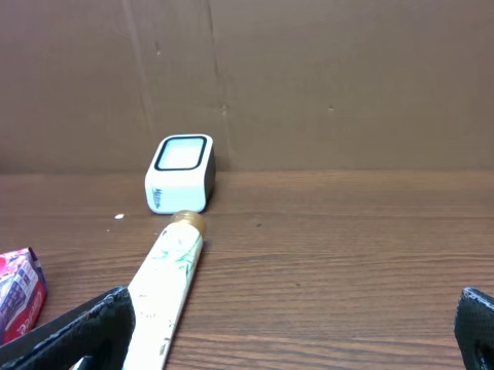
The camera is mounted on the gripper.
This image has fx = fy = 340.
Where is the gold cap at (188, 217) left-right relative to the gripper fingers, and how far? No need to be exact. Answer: left: 13 centimeters
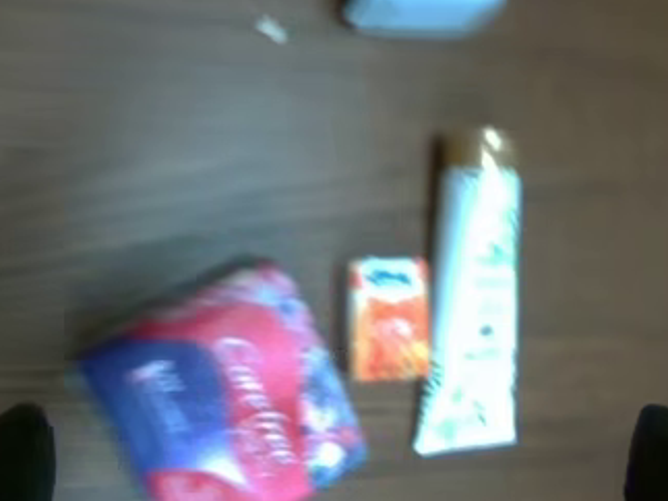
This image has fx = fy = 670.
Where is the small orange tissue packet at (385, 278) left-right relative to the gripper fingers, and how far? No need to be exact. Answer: right: 3 centimeters
